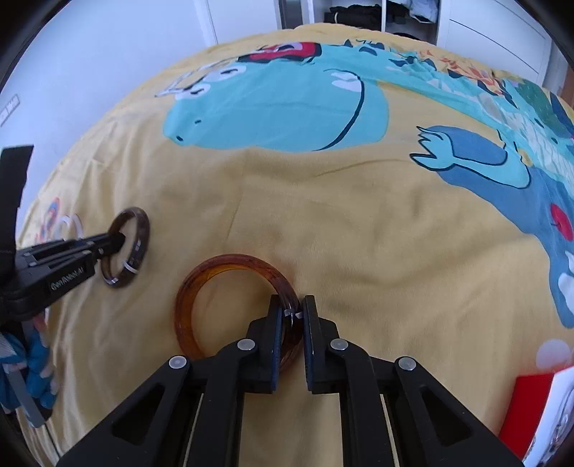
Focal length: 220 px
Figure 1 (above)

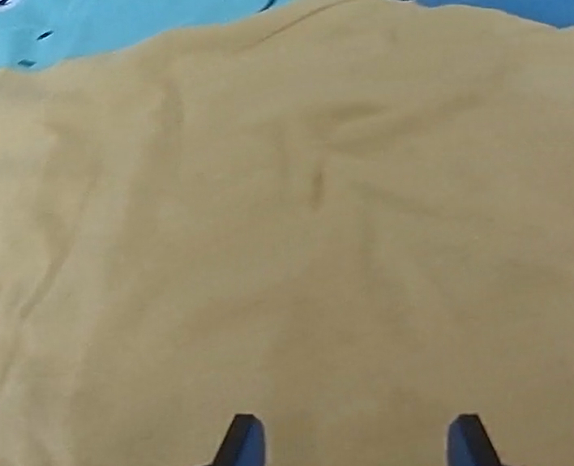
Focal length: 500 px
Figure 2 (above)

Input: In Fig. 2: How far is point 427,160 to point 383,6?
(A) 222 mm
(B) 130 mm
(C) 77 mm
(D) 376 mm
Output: (B)
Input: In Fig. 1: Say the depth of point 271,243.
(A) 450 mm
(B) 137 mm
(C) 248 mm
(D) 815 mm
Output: (B)
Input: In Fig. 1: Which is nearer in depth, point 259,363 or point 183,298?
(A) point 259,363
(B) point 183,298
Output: (A)
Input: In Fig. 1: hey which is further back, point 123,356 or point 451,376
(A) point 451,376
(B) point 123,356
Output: (B)
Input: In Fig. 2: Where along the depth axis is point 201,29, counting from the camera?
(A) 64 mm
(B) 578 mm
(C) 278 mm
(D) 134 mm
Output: (C)
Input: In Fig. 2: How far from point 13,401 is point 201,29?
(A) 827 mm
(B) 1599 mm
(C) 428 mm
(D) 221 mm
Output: (D)
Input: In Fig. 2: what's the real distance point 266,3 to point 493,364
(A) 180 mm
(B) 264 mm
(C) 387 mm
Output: (B)
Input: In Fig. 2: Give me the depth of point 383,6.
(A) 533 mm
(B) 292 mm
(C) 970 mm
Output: (B)
